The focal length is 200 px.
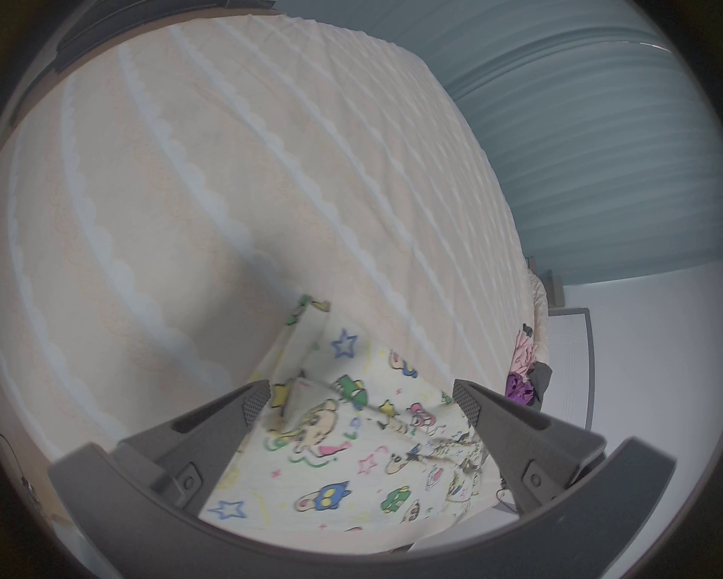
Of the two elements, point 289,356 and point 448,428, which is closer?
point 289,356

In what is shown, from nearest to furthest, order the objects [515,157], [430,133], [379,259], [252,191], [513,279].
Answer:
[252,191], [379,259], [430,133], [513,279], [515,157]

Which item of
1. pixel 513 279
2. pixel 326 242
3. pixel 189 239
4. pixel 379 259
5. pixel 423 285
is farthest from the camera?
pixel 513 279

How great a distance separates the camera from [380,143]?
0.759 feet

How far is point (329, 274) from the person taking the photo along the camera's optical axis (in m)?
0.16

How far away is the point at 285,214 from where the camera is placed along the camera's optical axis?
14.4 centimetres

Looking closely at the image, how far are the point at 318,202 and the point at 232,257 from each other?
0.287 feet

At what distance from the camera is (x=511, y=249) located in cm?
71.0

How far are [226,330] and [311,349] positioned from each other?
0.199 feet

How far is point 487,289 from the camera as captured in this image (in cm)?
41.3

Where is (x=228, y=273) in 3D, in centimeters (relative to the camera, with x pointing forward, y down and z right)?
(11.5, -1.1, -8.8)

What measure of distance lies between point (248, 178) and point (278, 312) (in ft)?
0.35

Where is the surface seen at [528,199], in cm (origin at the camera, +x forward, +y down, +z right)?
(98.4, -60.7, 113.4)

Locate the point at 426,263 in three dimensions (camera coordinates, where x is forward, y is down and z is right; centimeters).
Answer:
(25.3, -3.5, 8.8)

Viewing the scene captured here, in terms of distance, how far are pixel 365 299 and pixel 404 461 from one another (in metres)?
0.20

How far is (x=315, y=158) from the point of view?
16.5 cm

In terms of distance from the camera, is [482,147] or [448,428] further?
[482,147]

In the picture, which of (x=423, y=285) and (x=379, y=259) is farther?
(x=423, y=285)

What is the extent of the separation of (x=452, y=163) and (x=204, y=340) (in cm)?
54.3

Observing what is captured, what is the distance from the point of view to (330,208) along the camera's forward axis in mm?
171

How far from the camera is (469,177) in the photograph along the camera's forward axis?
1.518 feet

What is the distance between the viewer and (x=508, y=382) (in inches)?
19.58

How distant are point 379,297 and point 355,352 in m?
0.06
